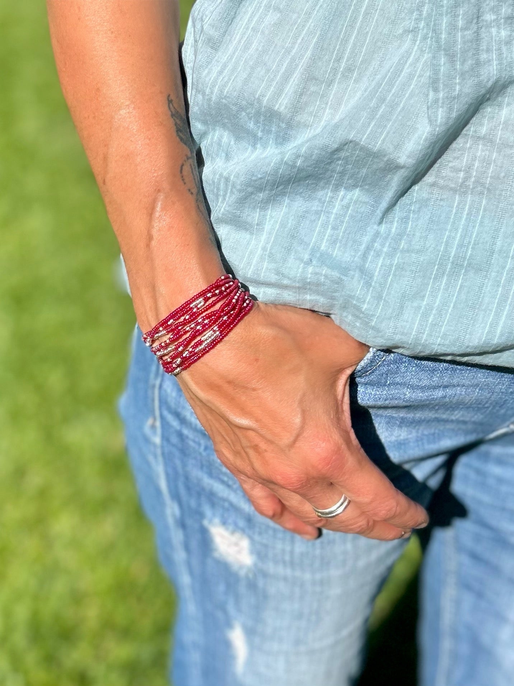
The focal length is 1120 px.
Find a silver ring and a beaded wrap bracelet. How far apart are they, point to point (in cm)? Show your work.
Silver ring: at (333, 509), depth ≈ 62.5 cm
Beaded wrap bracelet: at (199, 324), depth ≈ 57.6 cm
Gap in the image plane ≈ 12.5 cm
Depth gap = 62.5 - 57.6 = 4.9 cm
Distance = √(gap in the image plane² + depth gap²) = √(12.5² + 4.9²) = 13.4 cm
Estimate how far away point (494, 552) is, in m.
0.79
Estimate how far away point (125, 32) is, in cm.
57.6
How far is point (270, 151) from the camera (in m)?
0.57
